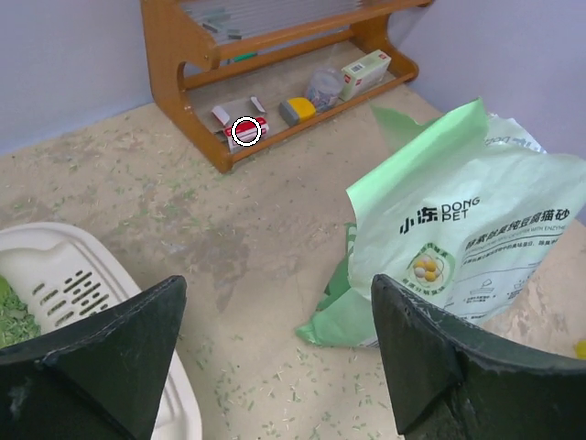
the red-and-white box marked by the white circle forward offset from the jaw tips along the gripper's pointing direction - 0.359 metres.
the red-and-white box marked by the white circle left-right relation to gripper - Left.
